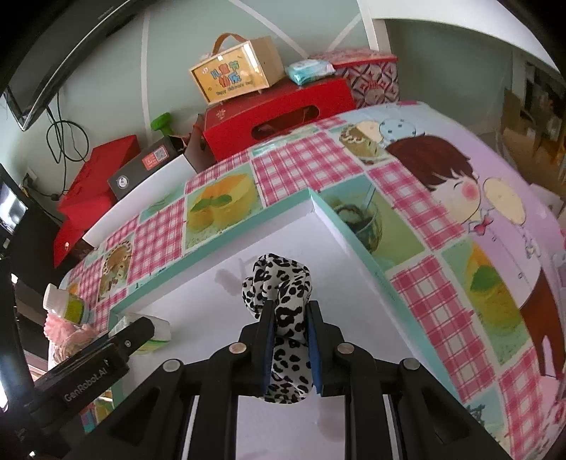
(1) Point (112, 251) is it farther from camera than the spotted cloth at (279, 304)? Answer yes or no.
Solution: Yes.
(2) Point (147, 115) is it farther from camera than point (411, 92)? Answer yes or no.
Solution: No.
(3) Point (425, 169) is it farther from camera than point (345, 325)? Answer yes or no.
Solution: Yes.
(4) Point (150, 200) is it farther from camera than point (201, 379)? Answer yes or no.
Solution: Yes.
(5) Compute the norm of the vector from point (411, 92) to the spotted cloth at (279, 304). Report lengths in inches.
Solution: About 37.1 in.
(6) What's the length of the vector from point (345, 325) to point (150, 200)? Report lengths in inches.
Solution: About 18.1 in.
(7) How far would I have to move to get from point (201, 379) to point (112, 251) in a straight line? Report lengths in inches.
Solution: About 16.7 in.
